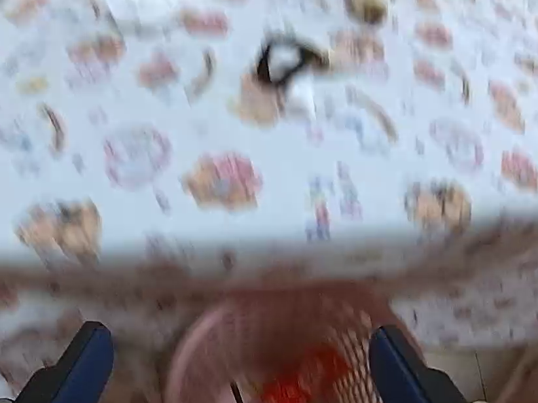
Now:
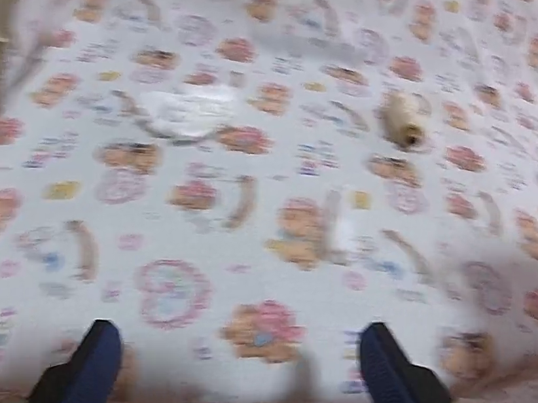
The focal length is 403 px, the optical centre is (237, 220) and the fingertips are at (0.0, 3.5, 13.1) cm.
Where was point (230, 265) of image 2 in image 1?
[191, 129]
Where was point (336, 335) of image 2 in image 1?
[297, 185]
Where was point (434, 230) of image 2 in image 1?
[400, 95]
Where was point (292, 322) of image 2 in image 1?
[252, 173]
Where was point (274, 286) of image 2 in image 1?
[235, 143]
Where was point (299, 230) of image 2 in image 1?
[260, 96]
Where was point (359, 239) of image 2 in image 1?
[321, 101]
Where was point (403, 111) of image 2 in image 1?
out of view
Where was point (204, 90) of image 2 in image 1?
out of view
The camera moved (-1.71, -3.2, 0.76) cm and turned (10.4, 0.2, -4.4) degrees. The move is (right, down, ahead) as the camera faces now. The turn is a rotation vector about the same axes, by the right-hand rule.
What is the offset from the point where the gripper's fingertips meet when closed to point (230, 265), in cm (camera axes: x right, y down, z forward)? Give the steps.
In image 1: (191, 129)
Lens distortion: small
Corrected for the turn = (191, 129) rotated by (-10.4, -0.2, 4.4) degrees = (195, 200)
Shift in y = 200 - 265 = -65 px
Pixels from centre = 200 - 220 = -20 px
Depth = (focal length * move down - pixels from centre * move ahead) / shift = (403 * (-3.2) - (-20) * 0.76) / (-65) = (-1289.6 - (-15.2)) / (-65) = -1274.4 / (-65) = 19.6 cm
Right of the camera = (x - centre x) * depth / focal length = (230 - 237) * 19.6 / 403 = -0.3 cm
Down from the camera = (y - centre y) * depth / focal length = (265 - 220) * 19.6 / 403 = 2.2 cm
Offset = (right, down, depth) - fingertips = (-0.3, 2.2, 19.6) - (0.0, 3.5, 13.1) = (-0.3, -1.3, 6.5) cm
Between the fingers? no
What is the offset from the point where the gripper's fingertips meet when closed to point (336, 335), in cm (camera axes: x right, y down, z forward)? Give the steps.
In image 1: (297, 185)
Lens distortion: too large to triangulate
Estimated depth: about 16.6 cm
Right of the camera: about 4.3 cm
Down from the camera: about 5.0 cm
Offset = (right, down, depth) - fingertips = (4.3, 5.0, 16.6) - (0.0, 3.5, 13.1) = (4.3, 1.5, 3.5) cm
Between the fingers? no
